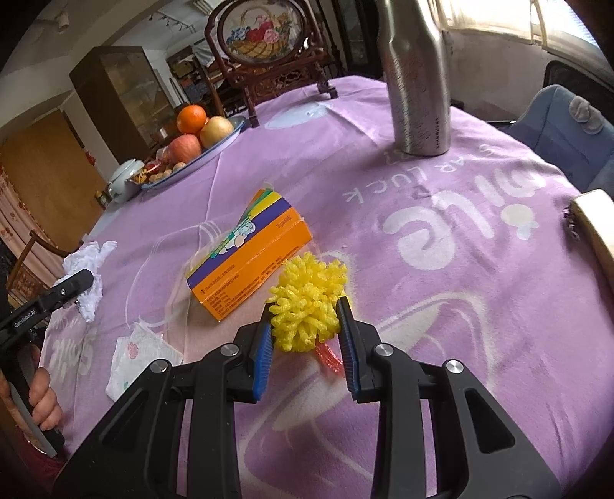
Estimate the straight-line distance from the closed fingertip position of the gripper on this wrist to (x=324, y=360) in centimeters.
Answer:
3.2

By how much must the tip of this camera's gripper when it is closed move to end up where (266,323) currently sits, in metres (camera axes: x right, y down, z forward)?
(-0.019, -0.003, -0.032)

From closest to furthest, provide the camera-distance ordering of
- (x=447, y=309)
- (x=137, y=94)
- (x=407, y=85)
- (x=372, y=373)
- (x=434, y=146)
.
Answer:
(x=372, y=373) < (x=447, y=309) < (x=407, y=85) < (x=434, y=146) < (x=137, y=94)

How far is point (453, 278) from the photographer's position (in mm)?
134

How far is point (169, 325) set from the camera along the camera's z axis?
18.3cm

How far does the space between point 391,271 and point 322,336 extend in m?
0.08

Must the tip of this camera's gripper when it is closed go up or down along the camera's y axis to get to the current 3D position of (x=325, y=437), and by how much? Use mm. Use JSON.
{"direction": "down", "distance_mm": 67}

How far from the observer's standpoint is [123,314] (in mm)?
214

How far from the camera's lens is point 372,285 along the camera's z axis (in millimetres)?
153

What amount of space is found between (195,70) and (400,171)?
556.3 cm

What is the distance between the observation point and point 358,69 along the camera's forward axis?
4.907 feet

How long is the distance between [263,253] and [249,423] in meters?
0.12

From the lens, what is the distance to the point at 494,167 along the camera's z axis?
0.581 feet

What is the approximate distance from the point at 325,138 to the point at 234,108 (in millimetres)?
4322

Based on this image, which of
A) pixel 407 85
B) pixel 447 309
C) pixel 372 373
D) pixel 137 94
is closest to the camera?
pixel 372 373

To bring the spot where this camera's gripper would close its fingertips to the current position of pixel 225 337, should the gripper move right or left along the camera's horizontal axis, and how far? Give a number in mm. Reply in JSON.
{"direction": "left", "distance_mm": 62}

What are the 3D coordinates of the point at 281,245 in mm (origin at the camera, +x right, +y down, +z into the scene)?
(-21, -1, 186)

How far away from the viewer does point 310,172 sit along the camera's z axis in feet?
0.89

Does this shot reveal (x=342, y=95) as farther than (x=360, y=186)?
Yes

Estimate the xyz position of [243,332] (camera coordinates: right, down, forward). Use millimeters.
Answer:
(-27, 36, 92)

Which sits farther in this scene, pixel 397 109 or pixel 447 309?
pixel 397 109

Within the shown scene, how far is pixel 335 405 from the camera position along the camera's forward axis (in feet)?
0.35

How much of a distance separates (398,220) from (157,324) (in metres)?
0.24

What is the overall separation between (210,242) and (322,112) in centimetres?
35.0

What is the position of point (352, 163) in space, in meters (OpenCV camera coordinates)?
(0.053, -0.096, 0.260)

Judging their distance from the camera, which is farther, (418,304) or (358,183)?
(358,183)

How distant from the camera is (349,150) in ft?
0.93
